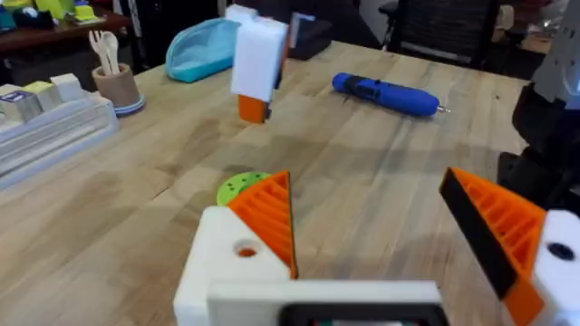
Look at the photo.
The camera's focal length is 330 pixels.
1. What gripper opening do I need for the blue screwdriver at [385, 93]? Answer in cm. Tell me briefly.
Width-wise, the blue screwdriver at [385, 93] comes in at 5cm.
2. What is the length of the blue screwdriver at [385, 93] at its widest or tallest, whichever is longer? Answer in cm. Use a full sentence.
The real-world length of the blue screwdriver at [385, 93] comes to approximately 23cm.
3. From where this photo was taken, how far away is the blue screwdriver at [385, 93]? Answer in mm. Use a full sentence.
The blue screwdriver at [385, 93] appears at a camera distance of 612mm.
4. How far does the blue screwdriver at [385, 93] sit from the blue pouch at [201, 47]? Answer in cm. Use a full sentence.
The direct distance between the blue pouch at [201, 47] and the blue screwdriver at [385, 93] works out to 38cm.
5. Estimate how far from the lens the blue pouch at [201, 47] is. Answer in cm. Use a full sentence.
The distance between the lens and the blue pouch at [201, 47] is 69cm.
